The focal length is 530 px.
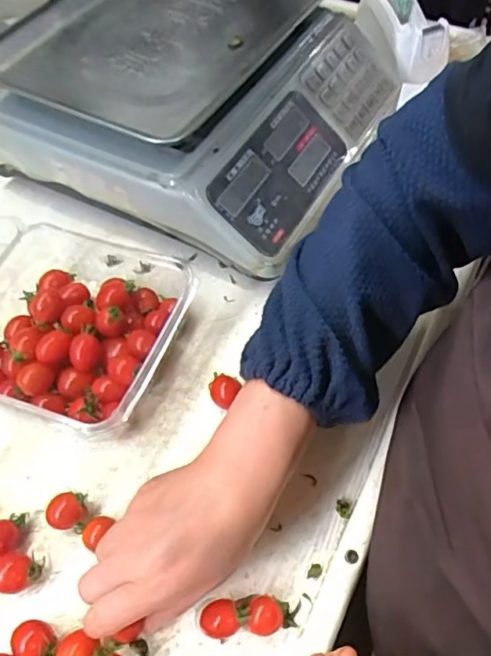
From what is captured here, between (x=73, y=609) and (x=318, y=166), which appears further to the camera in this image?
(x=318, y=166)

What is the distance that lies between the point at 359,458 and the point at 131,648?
208 mm

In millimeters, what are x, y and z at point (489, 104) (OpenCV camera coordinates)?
(134, -122, 293)

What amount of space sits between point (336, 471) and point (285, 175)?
28.2cm

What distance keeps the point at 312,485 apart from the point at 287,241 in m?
0.22

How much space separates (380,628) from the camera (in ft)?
1.10

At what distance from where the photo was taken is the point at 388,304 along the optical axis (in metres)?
0.35

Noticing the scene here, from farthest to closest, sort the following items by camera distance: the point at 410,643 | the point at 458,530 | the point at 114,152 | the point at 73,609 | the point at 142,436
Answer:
1. the point at 114,152
2. the point at 142,436
3. the point at 73,609
4. the point at 410,643
5. the point at 458,530

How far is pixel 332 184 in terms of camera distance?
53.3 centimetres

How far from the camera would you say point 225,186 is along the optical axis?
47.8 cm

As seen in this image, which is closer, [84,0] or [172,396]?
[172,396]

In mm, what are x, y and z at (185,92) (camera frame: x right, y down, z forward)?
(-53, -208, 487)

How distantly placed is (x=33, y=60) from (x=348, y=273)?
37.0cm

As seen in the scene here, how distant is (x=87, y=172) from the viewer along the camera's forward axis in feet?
1.64

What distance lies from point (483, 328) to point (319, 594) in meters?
0.21

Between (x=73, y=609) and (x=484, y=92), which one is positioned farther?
(x=73, y=609)

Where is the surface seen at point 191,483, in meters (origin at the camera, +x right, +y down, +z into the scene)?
(-0.035, 0.102, 0.343)

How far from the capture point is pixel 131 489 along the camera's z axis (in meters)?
0.41

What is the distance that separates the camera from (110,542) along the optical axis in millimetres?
340

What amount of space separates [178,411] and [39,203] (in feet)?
1.00

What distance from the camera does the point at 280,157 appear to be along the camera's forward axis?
51.8cm

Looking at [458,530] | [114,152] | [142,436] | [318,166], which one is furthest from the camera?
[318,166]

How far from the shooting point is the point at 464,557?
273 mm
